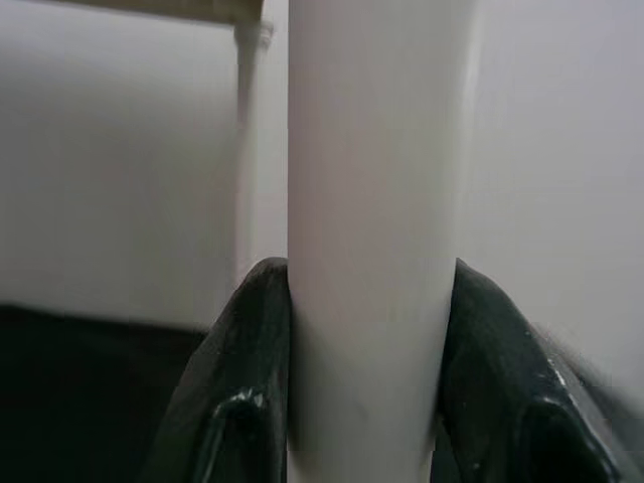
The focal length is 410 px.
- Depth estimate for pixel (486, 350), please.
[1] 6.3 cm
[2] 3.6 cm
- 1
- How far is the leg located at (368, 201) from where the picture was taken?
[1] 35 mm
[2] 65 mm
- 2
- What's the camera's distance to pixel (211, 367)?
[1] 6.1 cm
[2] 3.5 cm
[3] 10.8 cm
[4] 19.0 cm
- 1
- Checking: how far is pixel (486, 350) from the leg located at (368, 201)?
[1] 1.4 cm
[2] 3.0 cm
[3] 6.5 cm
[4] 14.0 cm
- 2
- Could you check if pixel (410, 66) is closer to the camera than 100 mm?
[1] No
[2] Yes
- 2
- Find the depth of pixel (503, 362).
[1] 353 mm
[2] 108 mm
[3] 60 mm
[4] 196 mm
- 3
